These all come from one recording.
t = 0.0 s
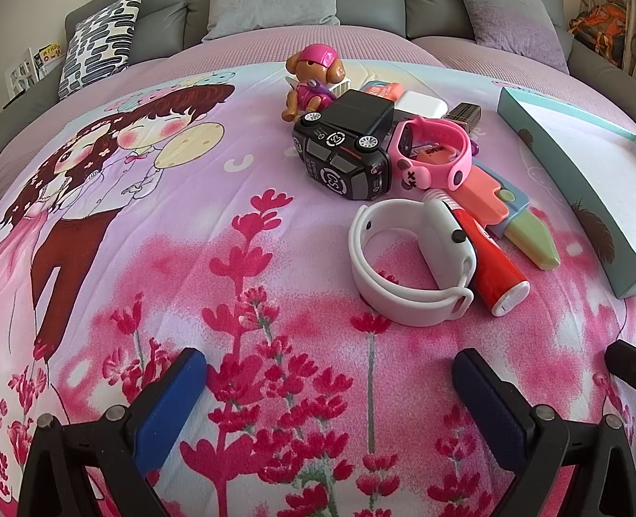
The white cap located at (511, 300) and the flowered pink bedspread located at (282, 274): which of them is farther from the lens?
the flowered pink bedspread
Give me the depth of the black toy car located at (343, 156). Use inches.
approx. 5.7 inches
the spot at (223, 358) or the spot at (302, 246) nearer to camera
the spot at (223, 358)
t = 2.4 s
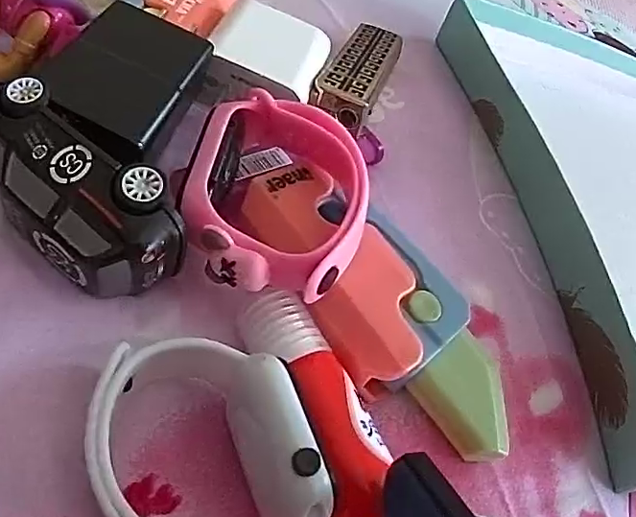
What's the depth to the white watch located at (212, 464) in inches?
approx. 5.2 inches
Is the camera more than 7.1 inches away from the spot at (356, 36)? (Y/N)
Y
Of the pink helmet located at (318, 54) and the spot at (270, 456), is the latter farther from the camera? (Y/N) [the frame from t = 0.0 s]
N
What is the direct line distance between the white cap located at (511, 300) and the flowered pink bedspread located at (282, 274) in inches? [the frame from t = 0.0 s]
approx. 3.9 inches
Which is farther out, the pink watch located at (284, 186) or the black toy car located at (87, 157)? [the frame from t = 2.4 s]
the pink watch
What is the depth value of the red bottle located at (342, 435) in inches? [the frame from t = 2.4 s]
approx. 4.9 inches
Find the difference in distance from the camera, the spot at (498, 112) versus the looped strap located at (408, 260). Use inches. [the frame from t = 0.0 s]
approx. 4.1 inches
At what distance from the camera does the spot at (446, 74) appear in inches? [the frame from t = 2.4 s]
approx. 10.9 inches
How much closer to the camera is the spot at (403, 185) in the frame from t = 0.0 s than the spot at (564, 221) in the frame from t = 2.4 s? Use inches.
2.4 inches
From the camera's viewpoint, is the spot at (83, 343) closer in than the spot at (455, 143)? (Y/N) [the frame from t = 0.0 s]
Y
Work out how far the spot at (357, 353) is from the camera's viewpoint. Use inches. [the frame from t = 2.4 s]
approx. 5.9 inches
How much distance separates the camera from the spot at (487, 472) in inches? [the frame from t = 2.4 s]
approx. 6.2 inches
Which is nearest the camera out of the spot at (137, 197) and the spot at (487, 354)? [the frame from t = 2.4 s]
the spot at (137, 197)
